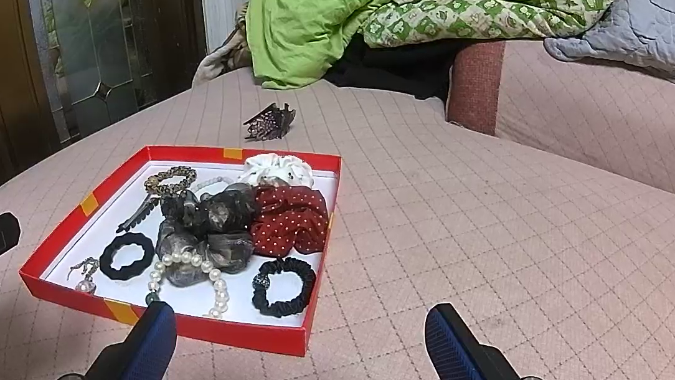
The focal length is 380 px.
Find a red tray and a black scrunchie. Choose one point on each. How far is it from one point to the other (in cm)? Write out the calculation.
Red tray: at (243, 334), depth ≈ 24.4 cm
Black scrunchie: at (287, 264), depth ≈ 31.4 cm
Offset in the image plane ≈ 4.7 cm
Depth offset = 31.4 - 24.4 = 7.0 cm
Distance = √(offset in the image plane² + depth offset²) = √(4.7² + 7.0²) = 8.4 cm
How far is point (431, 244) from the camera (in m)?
0.357
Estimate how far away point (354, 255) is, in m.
0.347
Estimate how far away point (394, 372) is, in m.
0.238
